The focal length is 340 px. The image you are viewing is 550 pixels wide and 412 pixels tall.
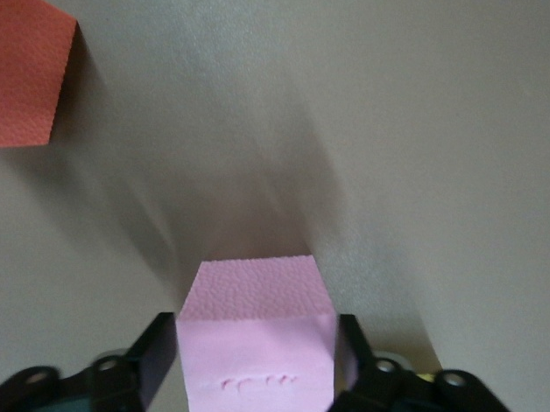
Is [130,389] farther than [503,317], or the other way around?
[503,317]

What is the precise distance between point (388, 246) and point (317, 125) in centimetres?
7.7

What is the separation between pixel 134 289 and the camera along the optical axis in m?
0.19

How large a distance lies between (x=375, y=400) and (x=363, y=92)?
0.14 metres

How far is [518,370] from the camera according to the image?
8.21 inches

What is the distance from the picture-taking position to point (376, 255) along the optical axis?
0.19 metres

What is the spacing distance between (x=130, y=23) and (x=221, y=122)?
2.36 inches

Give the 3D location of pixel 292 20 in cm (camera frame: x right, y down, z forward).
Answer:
(0.8, -8.7, 15.9)

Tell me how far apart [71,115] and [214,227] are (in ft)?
0.29

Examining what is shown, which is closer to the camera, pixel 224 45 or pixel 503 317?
pixel 224 45

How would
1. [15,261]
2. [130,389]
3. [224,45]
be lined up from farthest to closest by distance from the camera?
1. [15,261]
2. [224,45]
3. [130,389]

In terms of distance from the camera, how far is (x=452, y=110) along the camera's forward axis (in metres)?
0.17

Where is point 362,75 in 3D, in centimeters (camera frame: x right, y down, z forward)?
(4.3, -6.4, 16.6)

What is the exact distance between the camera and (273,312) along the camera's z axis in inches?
5.20

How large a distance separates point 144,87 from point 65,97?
0.125 ft

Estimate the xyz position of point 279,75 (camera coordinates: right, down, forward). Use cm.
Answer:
(0.2, -6.3, 16.4)

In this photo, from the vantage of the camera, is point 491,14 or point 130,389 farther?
point 491,14

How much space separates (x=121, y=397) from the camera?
3.40 inches

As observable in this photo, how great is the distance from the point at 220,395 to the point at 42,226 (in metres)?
0.13

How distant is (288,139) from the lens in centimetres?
17.1

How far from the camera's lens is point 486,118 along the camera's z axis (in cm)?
17.3

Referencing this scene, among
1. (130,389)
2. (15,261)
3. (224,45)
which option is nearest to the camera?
(130,389)

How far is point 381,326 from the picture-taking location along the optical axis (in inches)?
7.79
